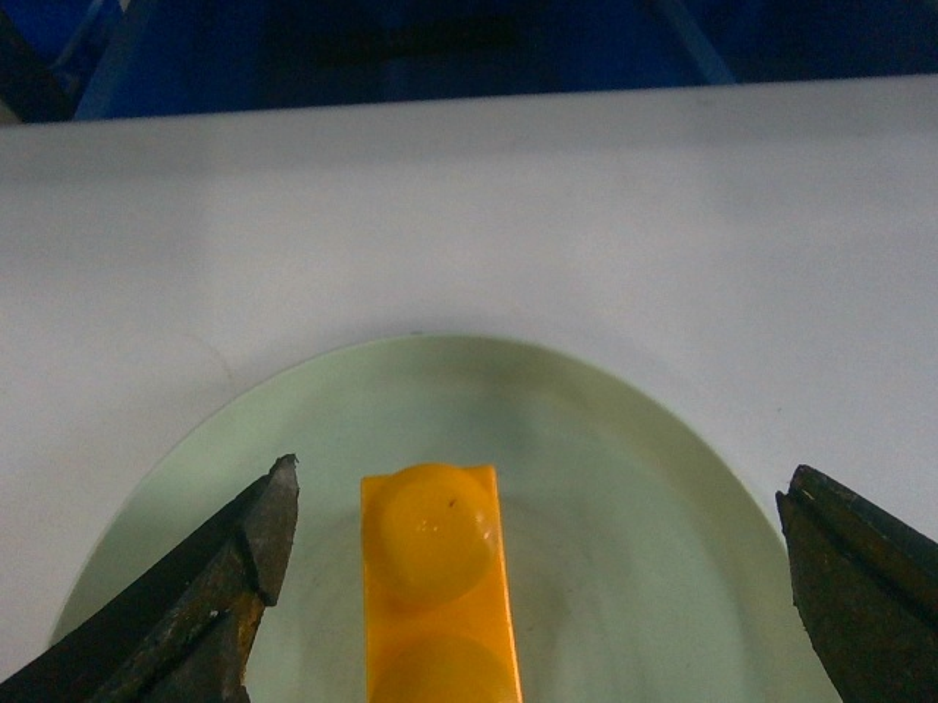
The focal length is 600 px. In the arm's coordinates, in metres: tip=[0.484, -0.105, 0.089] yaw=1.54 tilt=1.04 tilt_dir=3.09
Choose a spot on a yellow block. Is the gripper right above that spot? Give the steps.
Yellow block: at (436, 577)
Spot straight below the gripper: (511, 567)
Offset right in the image ≈ -0.017 m
Offset up in the image ≈ -0.012 m
Image right, in the arm's axes = (cos(yaw), sin(yaw)) = (cos(1.54), sin(1.54)) = (0.031, 1.000)
Image up, in the arm's axes = (-sin(yaw), cos(yaw)) = (-1.000, 0.031)
Move = offset right · image right + offset up · image up = -0.017 · (0.031, 1.000) + (-0.012) · (-1.000, 0.031) = (0.011, -0.017) m
Goal = tip + move = (0.484, -0.105) + (0.011, -0.017) = (0.495, -0.122) m
Distance to move = √(0.011² + (-0.017)²) = 0.02025 m
Lined up (within 0.02 m)? 0.02025 ≥ 0.02, so no
